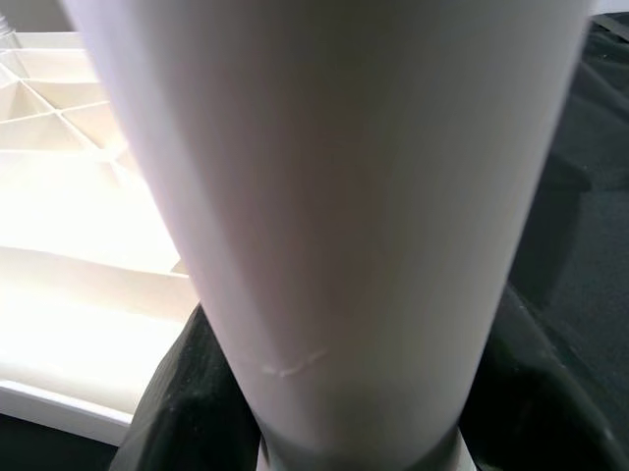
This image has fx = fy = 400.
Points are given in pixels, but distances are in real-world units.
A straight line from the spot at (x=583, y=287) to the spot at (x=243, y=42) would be nine inches long.
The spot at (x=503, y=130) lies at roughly two inches from the camera.
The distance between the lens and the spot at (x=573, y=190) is ten inches.
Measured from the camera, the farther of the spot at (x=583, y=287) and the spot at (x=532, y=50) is the spot at (x=583, y=287).
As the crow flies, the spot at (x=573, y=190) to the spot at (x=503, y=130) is ten inches.
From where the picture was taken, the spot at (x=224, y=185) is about two inches away.
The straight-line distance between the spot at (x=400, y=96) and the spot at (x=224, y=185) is one inch.
